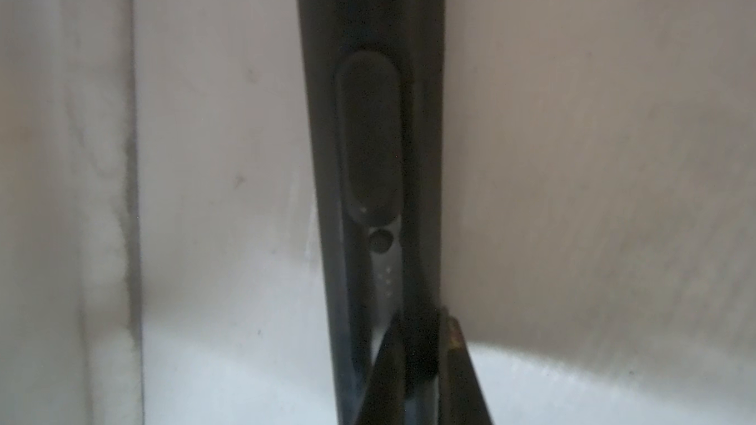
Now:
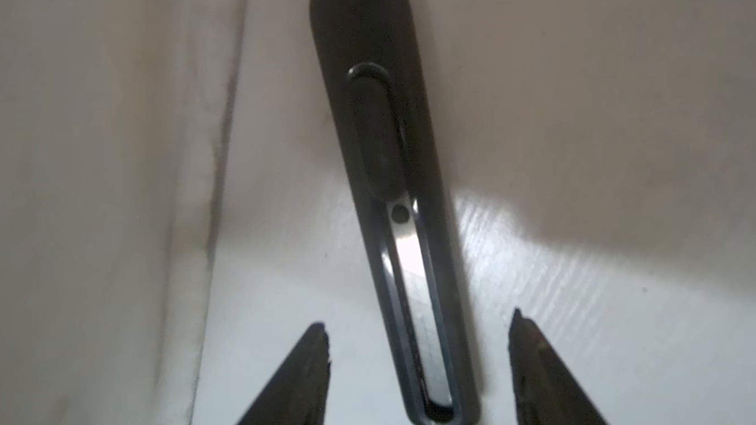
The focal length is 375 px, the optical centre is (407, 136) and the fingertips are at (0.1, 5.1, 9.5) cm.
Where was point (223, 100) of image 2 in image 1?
[122, 165]
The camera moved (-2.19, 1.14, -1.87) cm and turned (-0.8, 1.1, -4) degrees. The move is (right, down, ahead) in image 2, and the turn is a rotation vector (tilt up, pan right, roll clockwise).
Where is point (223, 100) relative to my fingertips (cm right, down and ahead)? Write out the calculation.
In image 1: (122, 165)
Lens distortion: small
Corrected for the turn = (122, 165) rotated by (0.8, -1.1, 4) degrees = (109, 140)
Shift in x = 109 - 223 = -114 px
Pixels from centre = 109 - 407 = -298 px
Depth = (focal length * move right - pixels from centre * move ahead) / shift = (375 * (-2.19) - (-298) * (-1.87)) / (-114) = (-821.25 - 557.26) / (-114) = -1378.51 / (-114) = 12.1 cm
Right of the camera = (x - centre x) * depth / focal length = (223 - 407) * 12.1 / 375 = -5.9 cm
Down from the camera = (y - centre y) * depth / focal length = (100 - 136) * 12.1 / 375 = -1.2 cm
From the fingertips = (right, down, depth) - fingertips = (-5.9, -1.2, 12.1) - (0.1, 5.1, 9.5) = (-6.0, -6.3, 2.6) cm
Would the fingertips close on that exact spot? no
